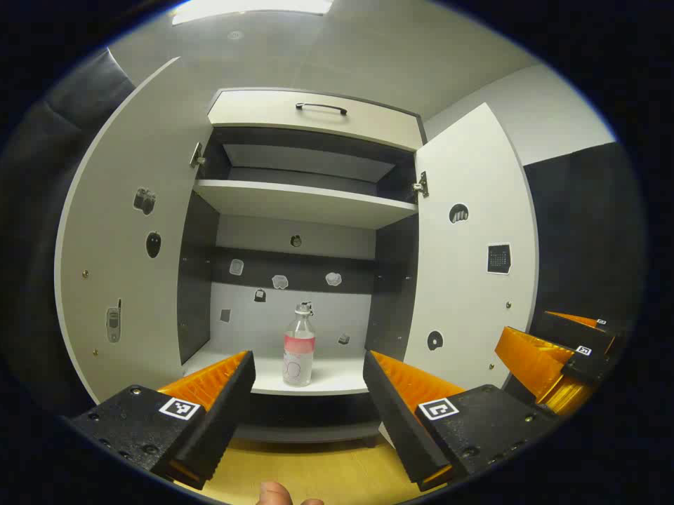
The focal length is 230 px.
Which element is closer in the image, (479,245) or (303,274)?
(479,245)

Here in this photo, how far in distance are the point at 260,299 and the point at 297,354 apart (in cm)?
27.7

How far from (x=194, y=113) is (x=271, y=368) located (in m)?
0.62

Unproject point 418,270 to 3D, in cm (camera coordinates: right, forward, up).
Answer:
(16.2, 42.2, -3.9)

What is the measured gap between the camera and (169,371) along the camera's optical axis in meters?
0.25

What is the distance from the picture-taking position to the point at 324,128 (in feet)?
1.30

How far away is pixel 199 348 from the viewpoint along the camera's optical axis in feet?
1.46

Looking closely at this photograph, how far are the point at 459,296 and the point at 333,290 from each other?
1.281 ft

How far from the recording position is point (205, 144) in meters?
0.34

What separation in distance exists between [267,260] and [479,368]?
0.57m

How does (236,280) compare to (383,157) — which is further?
(236,280)

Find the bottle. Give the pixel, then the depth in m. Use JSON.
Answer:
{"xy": [298, 351], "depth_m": 0.364}

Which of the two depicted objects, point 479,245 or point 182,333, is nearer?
point 479,245

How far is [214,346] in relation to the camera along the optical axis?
1.655 feet

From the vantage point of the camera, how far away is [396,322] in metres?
0.49

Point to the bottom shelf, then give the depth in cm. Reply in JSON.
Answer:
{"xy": [339, 378], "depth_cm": 42.8}

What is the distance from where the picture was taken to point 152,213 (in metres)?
0.22

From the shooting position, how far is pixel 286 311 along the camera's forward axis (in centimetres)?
60.4

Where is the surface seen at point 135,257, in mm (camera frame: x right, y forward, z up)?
(-238, 188, -6)

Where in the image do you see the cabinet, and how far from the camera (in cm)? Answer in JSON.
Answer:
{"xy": [312, 203], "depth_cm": 47.4}
